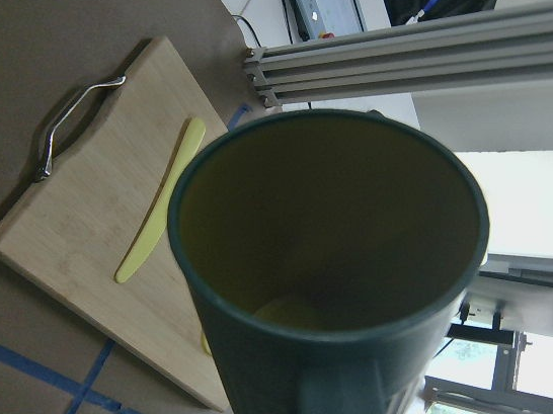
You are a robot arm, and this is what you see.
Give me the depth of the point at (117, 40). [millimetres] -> about 419 millimetres
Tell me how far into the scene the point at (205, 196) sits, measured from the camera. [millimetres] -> about 143 millimetres
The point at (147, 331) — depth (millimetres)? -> about 435 millimetres
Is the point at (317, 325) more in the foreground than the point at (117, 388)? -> yes
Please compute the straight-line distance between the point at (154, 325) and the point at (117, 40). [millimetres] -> about 257 millimetres
